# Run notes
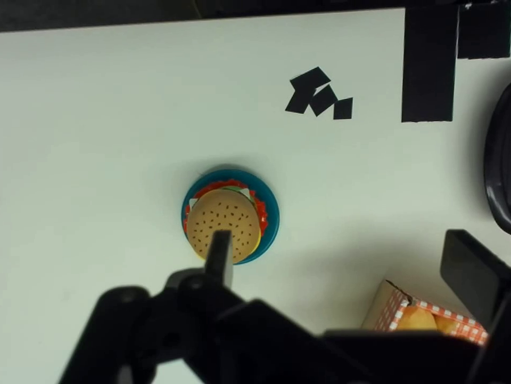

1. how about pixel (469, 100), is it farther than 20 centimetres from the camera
yes
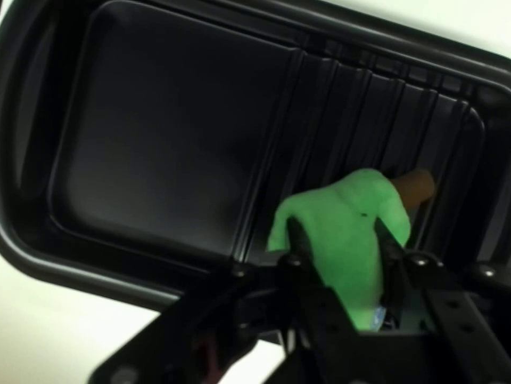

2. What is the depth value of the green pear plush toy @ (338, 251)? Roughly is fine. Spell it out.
fifteen centimetres
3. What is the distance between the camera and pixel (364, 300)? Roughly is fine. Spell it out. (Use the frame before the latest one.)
forty-three centimetres
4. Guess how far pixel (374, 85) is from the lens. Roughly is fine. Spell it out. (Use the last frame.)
twenty centimetres
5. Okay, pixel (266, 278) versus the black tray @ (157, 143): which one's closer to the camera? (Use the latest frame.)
pixel (266, 278)
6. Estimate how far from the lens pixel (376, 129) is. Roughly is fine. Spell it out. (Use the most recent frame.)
twenty centimetres
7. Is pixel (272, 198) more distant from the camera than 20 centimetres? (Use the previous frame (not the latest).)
yes
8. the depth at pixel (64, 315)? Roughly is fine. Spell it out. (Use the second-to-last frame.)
forty-four centimetres
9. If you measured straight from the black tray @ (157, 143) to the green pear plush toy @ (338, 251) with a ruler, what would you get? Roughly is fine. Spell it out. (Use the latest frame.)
eleven centimetres
